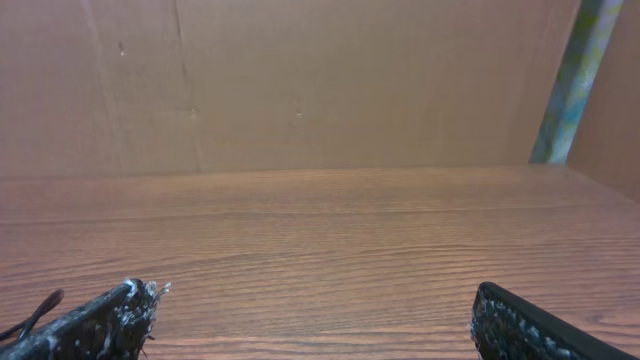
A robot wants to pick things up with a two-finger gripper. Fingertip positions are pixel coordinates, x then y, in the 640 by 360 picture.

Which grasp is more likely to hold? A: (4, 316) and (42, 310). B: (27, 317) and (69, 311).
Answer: B

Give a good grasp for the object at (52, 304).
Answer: [[14, 318], [81, 310]]

